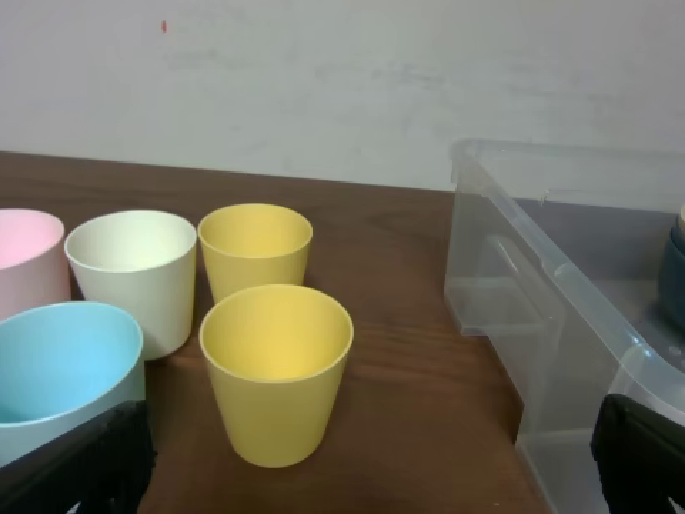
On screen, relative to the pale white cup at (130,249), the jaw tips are lower.
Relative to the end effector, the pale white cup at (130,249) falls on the left.
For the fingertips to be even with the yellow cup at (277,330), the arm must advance 6.1 inches.
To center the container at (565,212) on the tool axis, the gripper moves 7.0 inches to the right and 2.8 inches down.
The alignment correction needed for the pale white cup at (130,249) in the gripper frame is 6.5 inches to the left and 2.6 inches down.
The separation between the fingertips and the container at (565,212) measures 14.5 inches.
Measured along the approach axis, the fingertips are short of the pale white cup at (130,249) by 8.8 inches.
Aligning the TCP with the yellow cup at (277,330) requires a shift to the left.
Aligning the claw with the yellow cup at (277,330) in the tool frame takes 2.0 inches to the left and 3.4 inches down.
